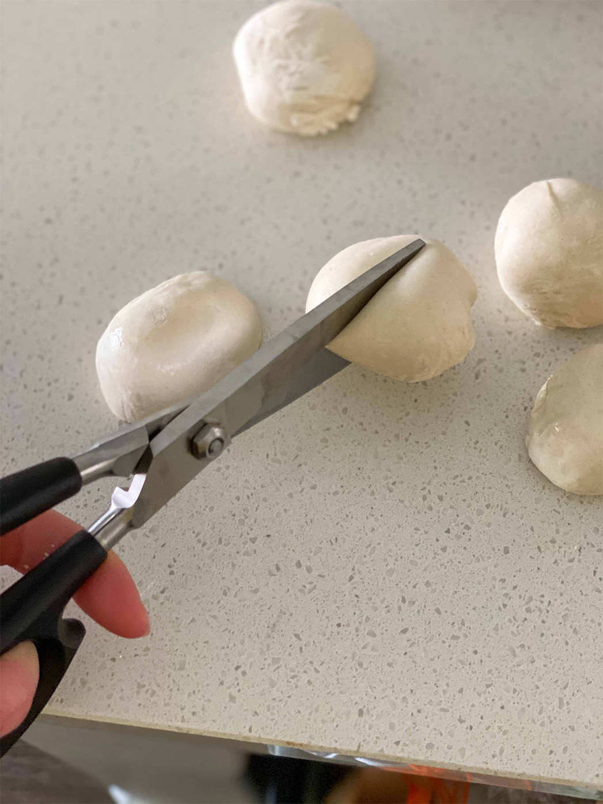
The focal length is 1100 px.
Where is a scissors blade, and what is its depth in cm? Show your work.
Position in the image: (259, 386)
Edge pixels: (131, 509), (423, 241)
Size in pixels = √((423 − 131)² + (509 − 241)²) = 396 px
Real size ≈ 12.4 cm
Depth = focal length × real size ÷ size in pixels = 1100 × 12.4 ÷ 396 = 34.4 cm
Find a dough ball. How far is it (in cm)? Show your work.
Position in the image: (404, 308)
Edge pixels: (318, 272), (473, 341)
Size in pixels = √((473 − 318)² + (341 − 272)²) = 170 px
Real size ≈ 5.6 cm
Depth = focal length × real size ÷ size in pixels = 1100 × 5.6 ÷ 170 = 36.2 cm
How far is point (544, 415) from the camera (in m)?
0.37
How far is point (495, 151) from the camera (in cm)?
45.6
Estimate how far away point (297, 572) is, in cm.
36.2
